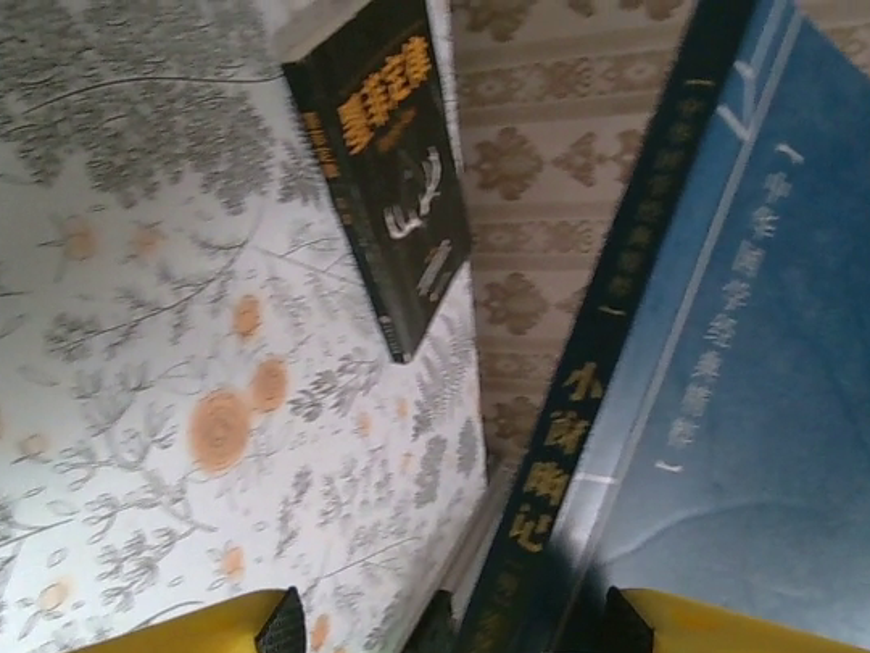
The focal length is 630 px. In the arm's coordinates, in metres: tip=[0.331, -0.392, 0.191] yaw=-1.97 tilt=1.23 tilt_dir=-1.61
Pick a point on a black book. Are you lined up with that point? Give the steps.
Black book: at (366, 89)
Spot straight below the gripper: (457, 617)
Error right in the image ≈ 0.253 m (measured in the arm's xy plane; from this camera angle, the point appears left of the landing spot)
Error up in the image ≈ 0.178 m
Image right, in the arm's axes = (cos(yaw), sin(yaw)) = (cos(-1.97), sin(-1.97)) = (-0.389, -0.921)
Image up, in the arm's axes = (-sin(yaw), cos(yaw)) = (0.921, -0.389)
Move = error right × image right + error up × image up = 0.253 × (-0.389, -0.921) + 0.178 × (0.921, -0.389) = (0.066, -0.302) m
New position = tip + move = (0.331, -0.392) + (0.066, -0.302) = (0.397, -0.694) m
Distance to move = √(0.066² + (-0.302)²) = 0.309 m
Lined up (within 0.02 m)? 0.309 ≥ 0.02, so no
